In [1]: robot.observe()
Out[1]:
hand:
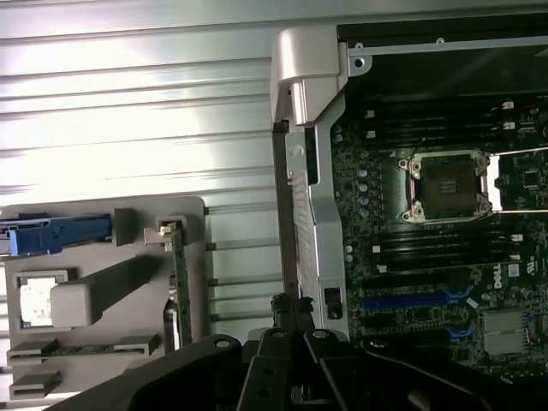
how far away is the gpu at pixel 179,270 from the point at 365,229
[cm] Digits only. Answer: 19
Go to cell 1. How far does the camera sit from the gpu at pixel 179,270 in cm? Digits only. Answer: 30
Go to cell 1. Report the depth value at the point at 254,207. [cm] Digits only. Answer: 37
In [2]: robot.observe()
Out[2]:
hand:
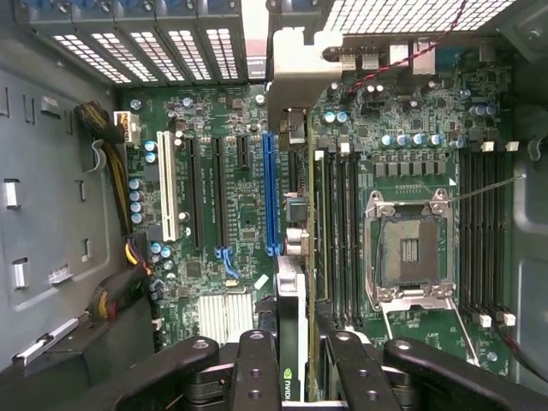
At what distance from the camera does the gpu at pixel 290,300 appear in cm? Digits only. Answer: 13
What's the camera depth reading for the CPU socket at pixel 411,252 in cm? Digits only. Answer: 28
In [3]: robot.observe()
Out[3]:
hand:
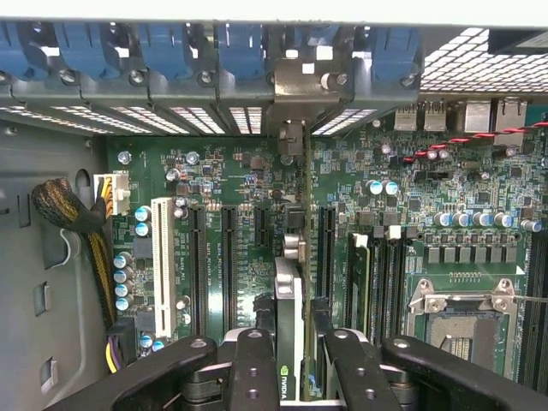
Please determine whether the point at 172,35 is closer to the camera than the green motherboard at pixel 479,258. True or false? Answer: True
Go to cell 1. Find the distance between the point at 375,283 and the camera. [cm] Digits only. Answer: 35
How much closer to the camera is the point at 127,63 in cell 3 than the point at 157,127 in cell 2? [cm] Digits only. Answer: 17
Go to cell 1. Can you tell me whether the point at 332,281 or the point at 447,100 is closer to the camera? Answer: point at 332,281
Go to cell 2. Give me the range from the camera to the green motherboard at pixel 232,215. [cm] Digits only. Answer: 28
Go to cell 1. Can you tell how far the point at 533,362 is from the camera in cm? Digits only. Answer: 36
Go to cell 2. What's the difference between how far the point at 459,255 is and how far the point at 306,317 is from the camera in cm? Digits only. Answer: 15
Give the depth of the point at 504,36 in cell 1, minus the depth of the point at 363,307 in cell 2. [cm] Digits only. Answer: -8
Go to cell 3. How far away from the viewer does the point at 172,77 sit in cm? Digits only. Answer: 9
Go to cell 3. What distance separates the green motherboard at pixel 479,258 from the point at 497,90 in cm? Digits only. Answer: 10
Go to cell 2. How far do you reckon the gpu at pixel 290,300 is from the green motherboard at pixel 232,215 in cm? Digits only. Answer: 15
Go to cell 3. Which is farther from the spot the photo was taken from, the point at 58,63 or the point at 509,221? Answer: point at 509,221
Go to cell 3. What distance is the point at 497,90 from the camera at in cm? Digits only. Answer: 17
